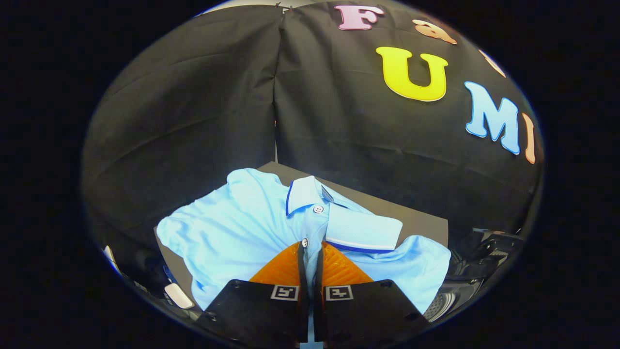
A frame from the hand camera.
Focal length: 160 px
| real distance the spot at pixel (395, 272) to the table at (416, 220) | 10.7 cm |
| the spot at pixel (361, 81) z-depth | 51.8 cm |
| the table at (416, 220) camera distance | 19.0 cm |
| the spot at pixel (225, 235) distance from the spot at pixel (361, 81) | 72.7 cm |
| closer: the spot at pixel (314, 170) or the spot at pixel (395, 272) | the spot at pixel (395, 272) |
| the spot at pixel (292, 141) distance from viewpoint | 73.0 cm |
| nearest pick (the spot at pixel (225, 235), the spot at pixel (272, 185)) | the spot at pixel (225, 235) |
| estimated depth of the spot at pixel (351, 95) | 56.5 cm |
